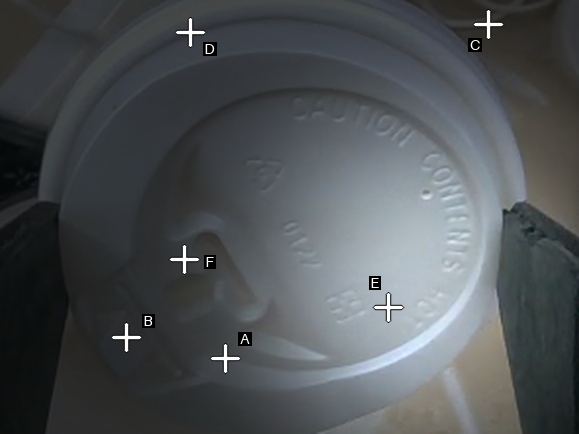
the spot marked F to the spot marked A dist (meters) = 0.02
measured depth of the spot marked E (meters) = 0.15
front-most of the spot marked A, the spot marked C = spot marked A
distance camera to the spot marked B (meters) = 0.15
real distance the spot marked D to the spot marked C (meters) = 0.42
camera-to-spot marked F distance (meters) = 0.15
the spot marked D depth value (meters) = 0.13
